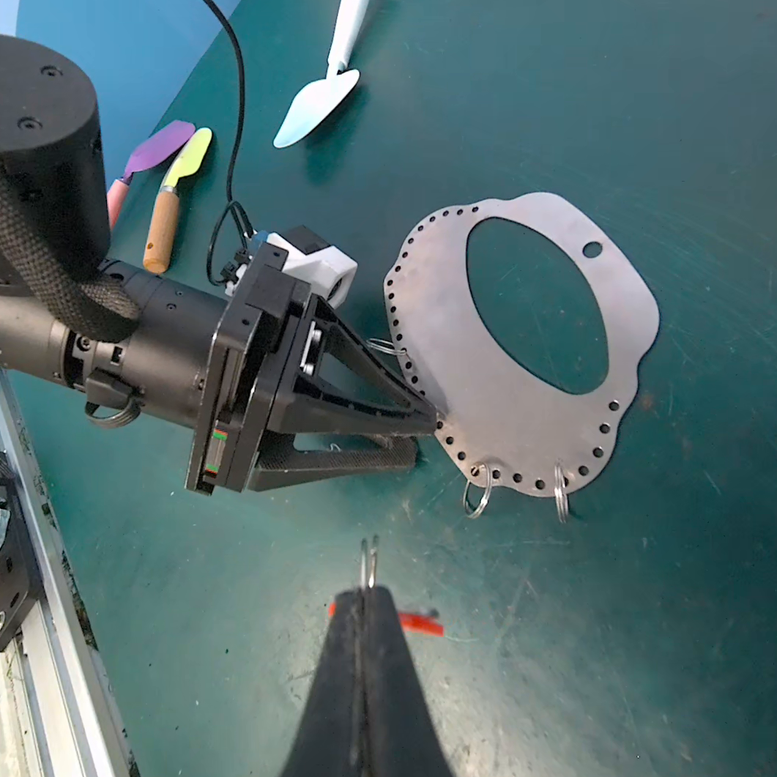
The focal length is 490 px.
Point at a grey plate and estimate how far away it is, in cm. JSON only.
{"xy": [516, 424], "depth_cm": 22.4}
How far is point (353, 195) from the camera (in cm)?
36.0
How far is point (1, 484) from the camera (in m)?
0.44
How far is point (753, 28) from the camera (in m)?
0.24
